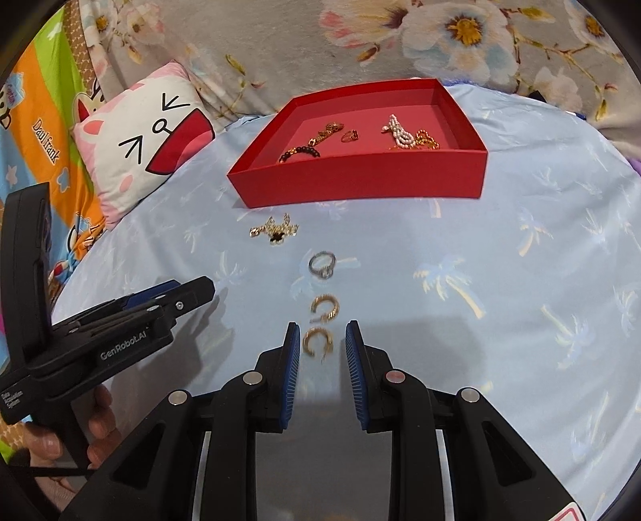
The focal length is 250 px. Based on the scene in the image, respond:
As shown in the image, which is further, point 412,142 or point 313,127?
point 313,127

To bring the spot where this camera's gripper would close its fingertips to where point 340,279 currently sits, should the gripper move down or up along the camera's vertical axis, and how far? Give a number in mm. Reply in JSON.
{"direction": "up", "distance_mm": 30}

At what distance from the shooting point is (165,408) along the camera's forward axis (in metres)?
0.056

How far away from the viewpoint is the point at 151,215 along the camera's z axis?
0.354 m

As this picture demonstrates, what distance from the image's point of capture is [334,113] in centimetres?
35.8

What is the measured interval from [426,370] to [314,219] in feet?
0.501

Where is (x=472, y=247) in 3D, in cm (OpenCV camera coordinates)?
(10.8, -1.6, 15.5)

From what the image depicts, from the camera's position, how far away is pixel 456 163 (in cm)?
16.0

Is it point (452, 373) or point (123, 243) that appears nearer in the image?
point (452, 373)

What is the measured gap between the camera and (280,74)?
0.407 meters

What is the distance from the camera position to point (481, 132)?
0.243 meters

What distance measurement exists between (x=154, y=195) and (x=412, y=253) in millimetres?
519

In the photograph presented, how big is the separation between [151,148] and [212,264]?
1.350ft

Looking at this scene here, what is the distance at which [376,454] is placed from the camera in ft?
0.308

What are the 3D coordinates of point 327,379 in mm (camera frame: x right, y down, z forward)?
(3, 60, 127)

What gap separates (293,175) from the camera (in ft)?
0.686

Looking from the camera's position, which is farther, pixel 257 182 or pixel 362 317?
pixel 257 182

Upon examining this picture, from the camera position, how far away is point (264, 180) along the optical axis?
22.1 centimetres

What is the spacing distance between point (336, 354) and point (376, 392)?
2.57 inches

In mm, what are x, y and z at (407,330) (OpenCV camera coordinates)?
(48, 35, 133)

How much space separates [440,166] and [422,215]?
4.3 centimetres

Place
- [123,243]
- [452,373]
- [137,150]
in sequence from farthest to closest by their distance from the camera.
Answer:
[137,150], [123,243], [452,373]

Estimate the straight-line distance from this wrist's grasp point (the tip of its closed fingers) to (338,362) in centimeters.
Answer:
1.7

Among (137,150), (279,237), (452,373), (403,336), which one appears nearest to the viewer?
(452,373)

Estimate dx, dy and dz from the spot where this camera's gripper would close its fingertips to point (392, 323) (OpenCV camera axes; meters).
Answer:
(0.040, -0.005, 0.009)

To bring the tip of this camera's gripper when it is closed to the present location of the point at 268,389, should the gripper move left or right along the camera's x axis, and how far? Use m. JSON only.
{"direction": "left", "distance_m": 0.019}

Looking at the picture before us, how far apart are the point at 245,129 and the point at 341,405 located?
506 millimetres
